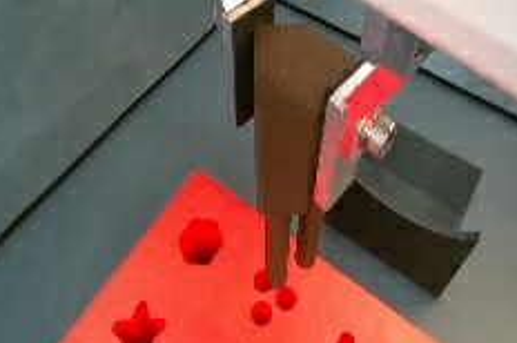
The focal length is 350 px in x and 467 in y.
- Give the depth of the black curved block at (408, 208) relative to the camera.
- Approximately 0.356 metres.
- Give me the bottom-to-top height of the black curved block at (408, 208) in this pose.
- Approximately 0.063 metres.
